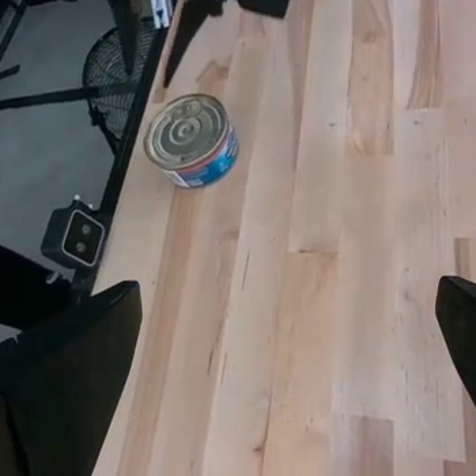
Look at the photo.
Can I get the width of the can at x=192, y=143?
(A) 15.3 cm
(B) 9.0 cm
B
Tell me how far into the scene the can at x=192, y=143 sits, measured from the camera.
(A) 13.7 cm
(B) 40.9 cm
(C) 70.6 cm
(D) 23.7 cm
B
